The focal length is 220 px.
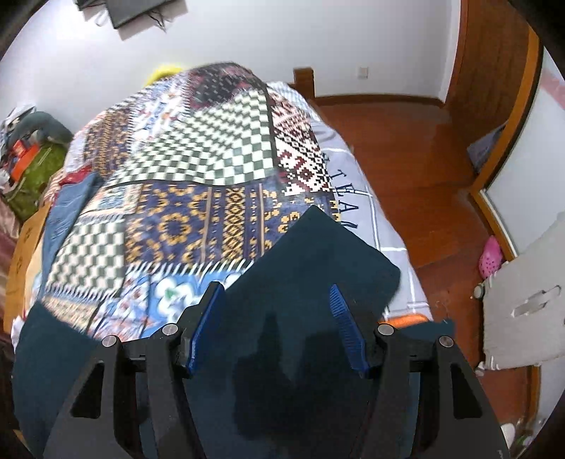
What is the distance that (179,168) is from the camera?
28.9 centimetres

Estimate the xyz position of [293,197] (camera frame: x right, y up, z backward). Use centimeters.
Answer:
(2.2, 4.7, -27.7)

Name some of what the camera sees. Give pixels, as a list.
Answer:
- pink shoe (491,257)

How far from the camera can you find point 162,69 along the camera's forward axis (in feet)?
2.86

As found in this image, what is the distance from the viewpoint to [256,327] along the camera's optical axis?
7.46 inches

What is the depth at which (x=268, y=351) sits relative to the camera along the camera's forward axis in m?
0.18

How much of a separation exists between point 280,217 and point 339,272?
102mm

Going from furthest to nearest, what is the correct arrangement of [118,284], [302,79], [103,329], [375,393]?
[302,79] > [118,284] > [103,329] > [375,393]

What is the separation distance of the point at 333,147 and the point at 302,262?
7.91 inches

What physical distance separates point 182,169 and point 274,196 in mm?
143

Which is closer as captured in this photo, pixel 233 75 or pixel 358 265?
pixel 358 265

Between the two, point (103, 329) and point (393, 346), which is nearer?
point (393, 346)

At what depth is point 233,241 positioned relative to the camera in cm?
25.3

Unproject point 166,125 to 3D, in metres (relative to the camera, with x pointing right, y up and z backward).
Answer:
(-0.241, 0.241, -0.396)

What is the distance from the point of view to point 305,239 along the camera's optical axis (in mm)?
235

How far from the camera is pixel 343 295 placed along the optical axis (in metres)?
0.10

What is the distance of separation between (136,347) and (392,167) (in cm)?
117.2

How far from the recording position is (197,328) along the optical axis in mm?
75
